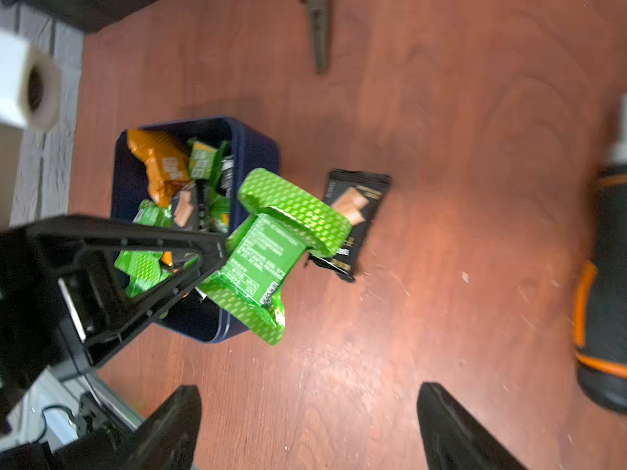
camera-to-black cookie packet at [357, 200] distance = 22.4 centimeters.
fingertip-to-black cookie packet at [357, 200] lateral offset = Right by 3.3 centimeters.
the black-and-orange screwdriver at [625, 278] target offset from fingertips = Right by 15.6 centimeters; up by 1.1 centimeters; forward by 5.8 centimeters.
